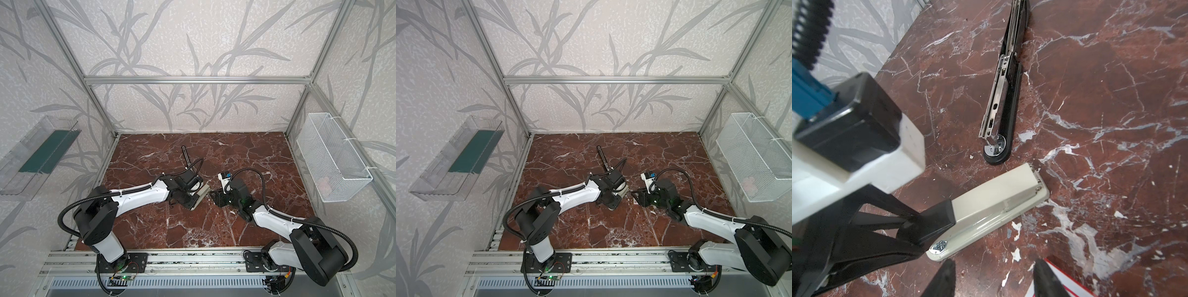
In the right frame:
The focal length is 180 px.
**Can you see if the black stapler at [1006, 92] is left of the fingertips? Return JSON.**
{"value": false}

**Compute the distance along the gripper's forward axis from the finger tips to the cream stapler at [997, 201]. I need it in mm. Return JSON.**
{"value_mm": 69}

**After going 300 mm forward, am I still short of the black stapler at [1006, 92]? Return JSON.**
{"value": false}

